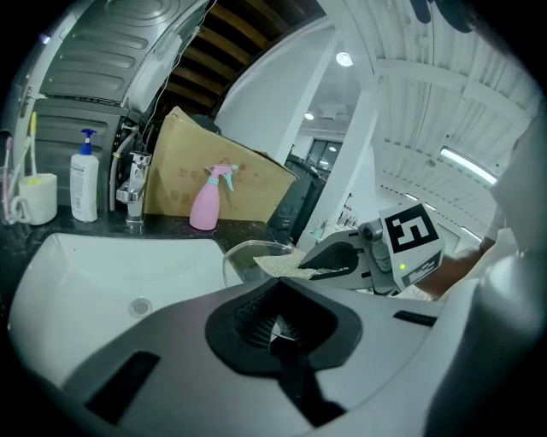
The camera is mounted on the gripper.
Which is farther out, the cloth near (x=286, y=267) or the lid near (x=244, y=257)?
the lid
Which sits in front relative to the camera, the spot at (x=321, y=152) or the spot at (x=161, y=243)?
the spot at (x=161, y=243)
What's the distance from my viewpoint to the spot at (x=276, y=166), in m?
~0.491 m
